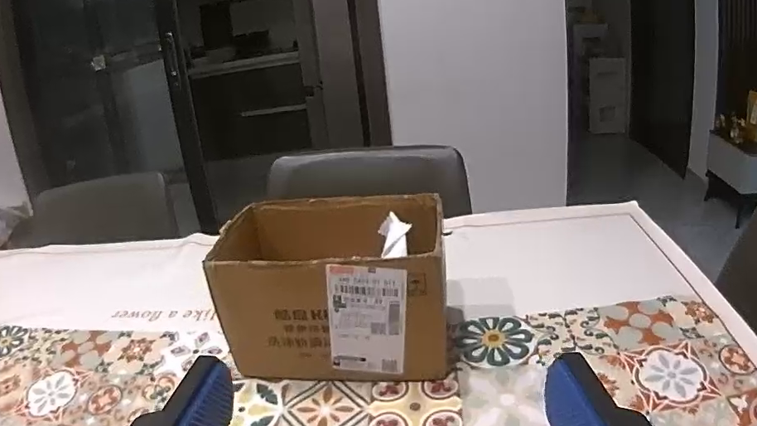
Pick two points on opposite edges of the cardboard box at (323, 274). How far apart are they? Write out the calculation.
Physical size ~ 20.4 cm
Opposite edges: (321, 199), (328, 378)
Apparent size = sqrt((328 - 321)**2 + (378 - 199)**2) = 179 px
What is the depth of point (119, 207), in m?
0.937
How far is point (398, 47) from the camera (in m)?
1.523
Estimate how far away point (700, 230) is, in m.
2.129
